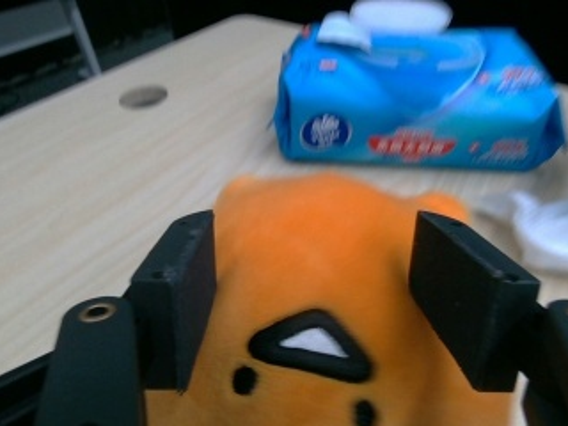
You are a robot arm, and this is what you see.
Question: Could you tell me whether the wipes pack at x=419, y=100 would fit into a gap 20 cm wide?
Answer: Yes.

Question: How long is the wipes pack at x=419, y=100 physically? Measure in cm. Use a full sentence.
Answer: Based on the photo, the length of the wipes pack at x=419, y=100 is estimated at 18.7 cm.

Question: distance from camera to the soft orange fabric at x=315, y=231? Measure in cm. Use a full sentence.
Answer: Seen from the camera, the soft orange fabric at x=315, y=231 lies at a depth of 13.7 cm.

